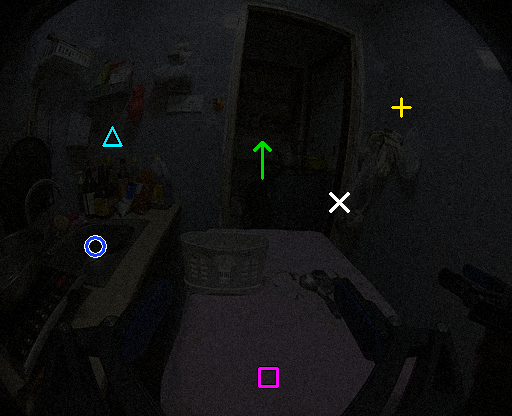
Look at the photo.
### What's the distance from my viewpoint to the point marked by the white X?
113.9 cm.

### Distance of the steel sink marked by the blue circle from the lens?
65.3 cm.

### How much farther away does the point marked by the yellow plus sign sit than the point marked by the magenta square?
42.9 cm.

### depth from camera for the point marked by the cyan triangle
74.8 cm.

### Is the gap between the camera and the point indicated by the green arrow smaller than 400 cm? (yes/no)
Yes.

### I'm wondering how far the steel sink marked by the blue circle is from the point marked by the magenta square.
82.9 cm.

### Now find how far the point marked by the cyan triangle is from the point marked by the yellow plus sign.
150.1 cm.

